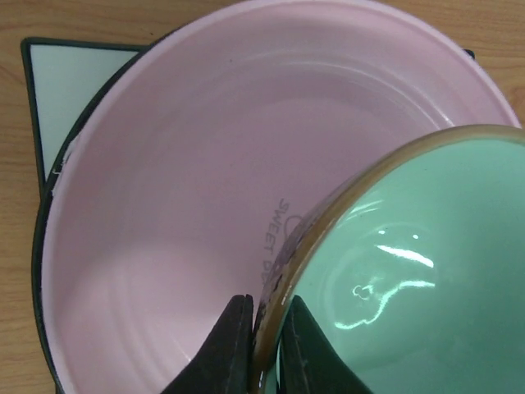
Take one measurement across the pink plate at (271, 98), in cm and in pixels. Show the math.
Real size ≈ 16.4 cm
Edges: (42, 303), (421, 22)
Size in pixels = √((421 − 42)² + (303 − 22)²) = 472 px
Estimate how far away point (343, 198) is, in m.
0.080
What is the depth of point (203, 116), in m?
0.121
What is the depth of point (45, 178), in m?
0.129
